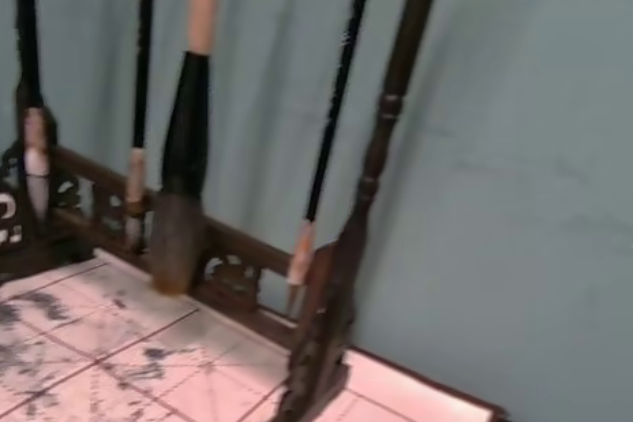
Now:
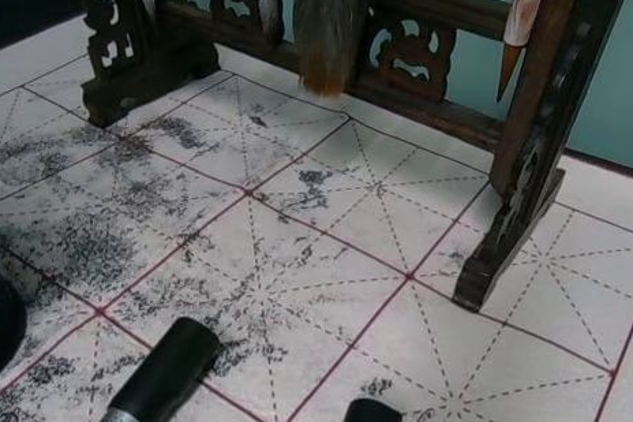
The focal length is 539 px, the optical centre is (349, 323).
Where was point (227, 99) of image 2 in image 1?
[96, 282]
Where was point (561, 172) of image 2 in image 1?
[347, 367]
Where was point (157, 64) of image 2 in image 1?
[39, 250]
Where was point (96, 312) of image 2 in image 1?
out of view
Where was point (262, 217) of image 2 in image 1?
[105, 383]
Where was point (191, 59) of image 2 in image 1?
[70, 248]
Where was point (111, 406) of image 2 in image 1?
out of view
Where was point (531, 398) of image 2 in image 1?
out of view
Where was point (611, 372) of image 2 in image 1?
out of view
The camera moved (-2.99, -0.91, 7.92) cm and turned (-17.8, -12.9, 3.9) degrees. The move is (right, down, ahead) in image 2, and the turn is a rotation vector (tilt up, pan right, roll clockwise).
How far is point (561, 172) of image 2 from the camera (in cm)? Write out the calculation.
In image 1: (347, 367)
Lens distortion: small
With the camera's turn undone = (347, 367) rotated by (17.8, 12.9, -3.9) degrees = (470, 191)
Disparity in x = 470 - 561 = -91 px
Pixels from centre = 470 - 349 = 121 px
Depth = (focal length · move right - pixels from centre · move ahead) / disparity = (539 · (-2.99) - 121 · 7.92) / (-91) = (-1611.61 - 958.32) / (-91) = -2569.93 / (-91) = 28.2 cm
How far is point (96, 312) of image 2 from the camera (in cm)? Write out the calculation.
In image 1: out of view, so can't triangulate
Estimated depth ≈ 23.2 cm
